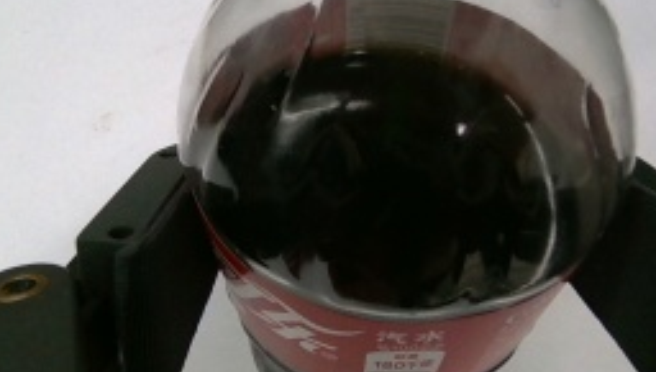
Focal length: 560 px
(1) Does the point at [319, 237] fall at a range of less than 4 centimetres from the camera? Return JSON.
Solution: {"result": false}
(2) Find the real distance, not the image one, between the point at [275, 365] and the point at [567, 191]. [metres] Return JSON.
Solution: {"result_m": 0.058}
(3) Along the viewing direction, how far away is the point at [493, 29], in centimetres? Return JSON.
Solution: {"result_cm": 6.2}
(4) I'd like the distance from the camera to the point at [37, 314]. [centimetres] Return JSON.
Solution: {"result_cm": 6.4}
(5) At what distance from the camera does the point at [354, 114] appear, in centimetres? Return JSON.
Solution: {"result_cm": 6.5}
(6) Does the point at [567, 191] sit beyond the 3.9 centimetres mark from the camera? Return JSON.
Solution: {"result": true}
